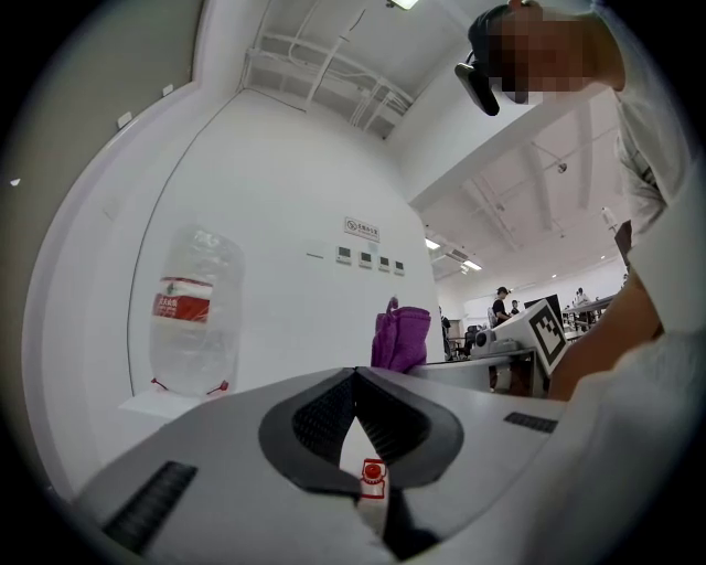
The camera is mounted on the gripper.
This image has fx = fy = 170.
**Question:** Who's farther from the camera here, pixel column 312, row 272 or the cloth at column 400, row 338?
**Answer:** Pixel column 312, row 272.

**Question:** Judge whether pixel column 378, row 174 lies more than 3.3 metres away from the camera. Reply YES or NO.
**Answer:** NO.

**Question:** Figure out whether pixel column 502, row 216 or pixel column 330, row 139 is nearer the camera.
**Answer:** Pixel column 330, row 139.

